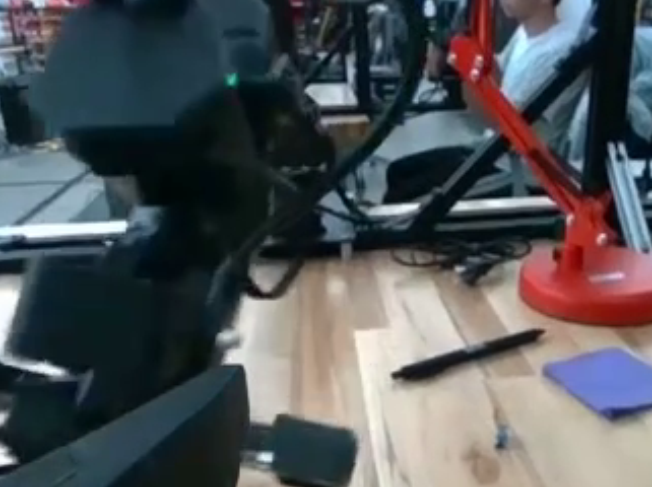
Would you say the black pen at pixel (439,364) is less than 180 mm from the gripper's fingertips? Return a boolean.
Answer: false
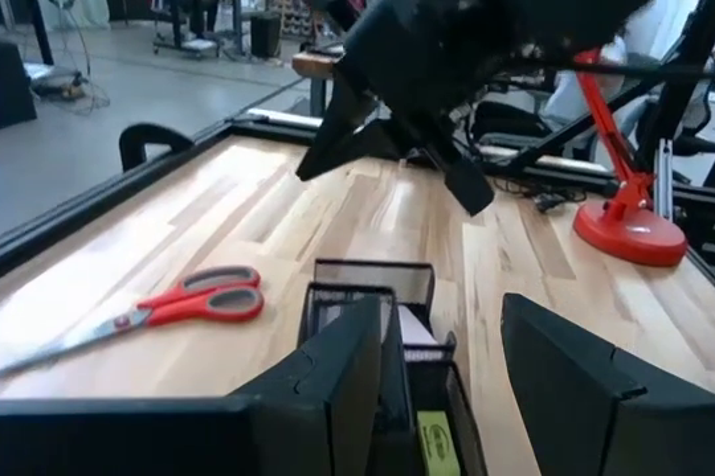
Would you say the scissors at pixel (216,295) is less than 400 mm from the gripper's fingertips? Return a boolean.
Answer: true
